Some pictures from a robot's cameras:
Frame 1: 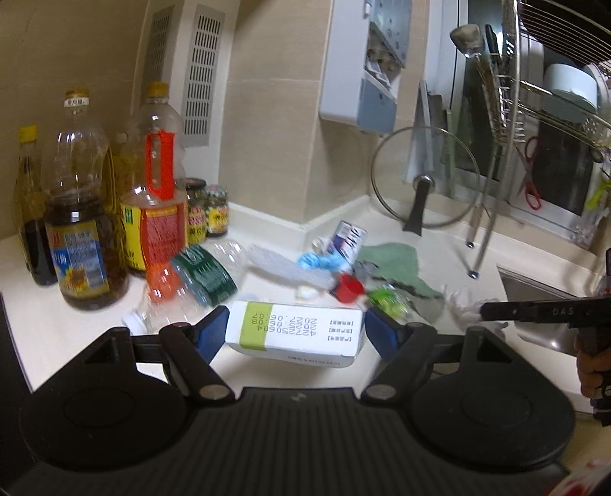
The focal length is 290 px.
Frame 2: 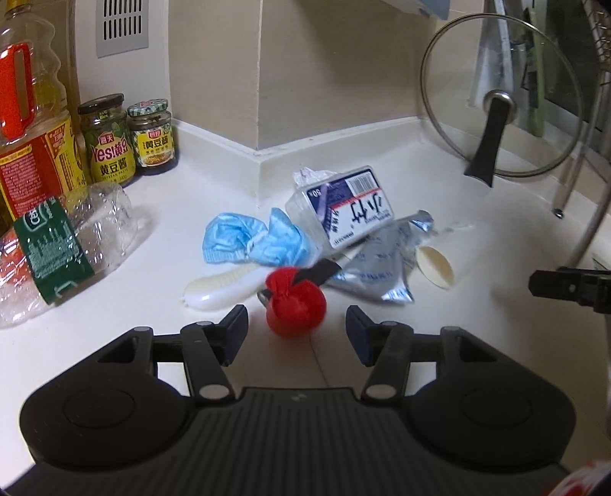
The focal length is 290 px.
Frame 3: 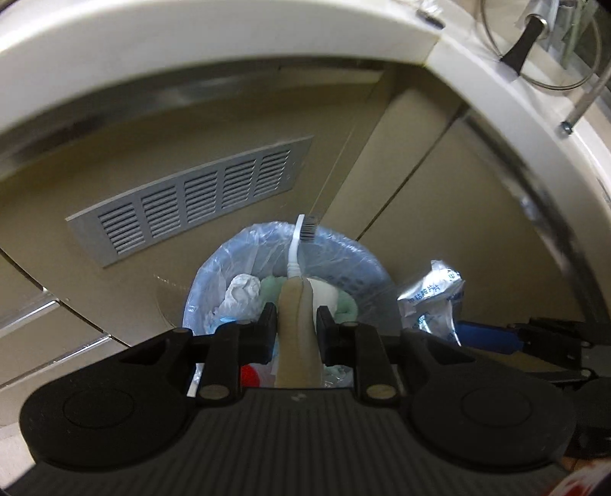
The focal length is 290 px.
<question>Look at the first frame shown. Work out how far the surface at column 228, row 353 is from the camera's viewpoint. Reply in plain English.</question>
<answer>The surface at column 228, row 353 sits 306 mm from the camera.</answer>
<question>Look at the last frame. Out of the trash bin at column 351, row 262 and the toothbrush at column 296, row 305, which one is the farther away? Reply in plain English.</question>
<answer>Comparing how far the trash bin at column 351, row 262 and the toothbrush at column 296, row 305 are from the camera, the farther is the trash bin.</answer>
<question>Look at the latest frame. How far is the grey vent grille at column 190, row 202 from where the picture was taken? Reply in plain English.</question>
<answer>In camera coordinates, the grey vent grille at column 190, row 202 has a depth of 240 mm.</answer>
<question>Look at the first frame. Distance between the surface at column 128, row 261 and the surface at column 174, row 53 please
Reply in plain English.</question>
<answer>As the crow flies, the surface at column 128, row 261 to the surface at column 174, row 53 is 380 mm.</answer>
